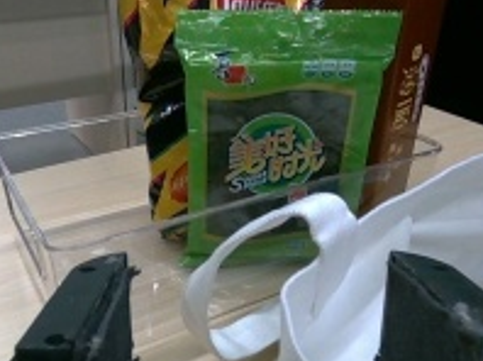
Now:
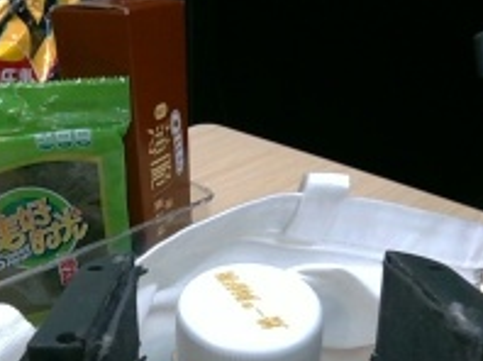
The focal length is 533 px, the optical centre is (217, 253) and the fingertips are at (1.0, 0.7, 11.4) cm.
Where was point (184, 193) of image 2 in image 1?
[409, 144]
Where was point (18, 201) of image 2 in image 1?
[268, 126]
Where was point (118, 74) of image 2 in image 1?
[391, 8]
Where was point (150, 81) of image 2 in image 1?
[415, 20]
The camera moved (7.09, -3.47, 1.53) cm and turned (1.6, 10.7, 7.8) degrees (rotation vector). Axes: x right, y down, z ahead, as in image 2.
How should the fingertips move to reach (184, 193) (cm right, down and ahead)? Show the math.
Match in image 1: (409, 144)
Lens distortion: small
With the camera's turn undone = (409, 144) rotated by (-1.6, -10.7, -7.8) degrees = (288, 147)
Parallax in x = 288 − 184 = 104 px
Pixels from centre = 288 − 217 = 71 px
Depth = (focal length × move right − pixels from centre × move ahead) ÷ parallax = (533 × 7.09 − 71 × 1.53) ÷ 104 = (3778.97 − 108.63) ÷ 104 = 3670.34 ÷ 104 = 35.3 cm
Right of the camera = (x − centre x) × depth ÷ focal length = (184 − 217) × 35.3 ÷ 533 = -2.2 cm
Down from the camera = (y − centre y) × depth ÷ focal length = (193 − 253) × 35.3 ÷ 533 = -4.0 cm
From the fingertips = (right, down, depth) − fingertips = (-2.2, -4.0, 35.3) − (1.0, 0.7, 11.4) = (-3.2, -4.7, 23.9) cm
Between the fingers? no
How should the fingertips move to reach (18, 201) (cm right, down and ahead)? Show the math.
Match in image 1: (268, 126)
Lens distortion: small
With the camera's turn undone = (268, 126) rotated by (-1.6, -10.7, -7.8) degrees = (152, 142)
Parallax in x = 152 − 18 = 134 px
Pixels from centre = 152 − 217 = -65 px
Depth = (focal length × move right − pixels from centre × move ahead) ÷ parallax = (533 × 7.09 − (-65) × 1.53) ÷ 134 = (3778.97 − (-99.45)) ÷ 134 = 3878.42 ÷ 134 = 28.9 cm
Right of the camera = (x − centre x) × depth ÷ focal length = (18 − 217) × 28.9 ÷ 533 = -10.8 cm
Down from the camera = (y − centre y) × depth ÷ focal length = (201 − 253) × 28.9 ÷ 533 = -2.8 cm
From the fingertips = (right, down, depth) − fingertips = (-10.8, -2.8, 28.9) − (1.0, 0.7, 11.4) = (-11.8, -3.5, 17.5) cm
Between the fingers? no
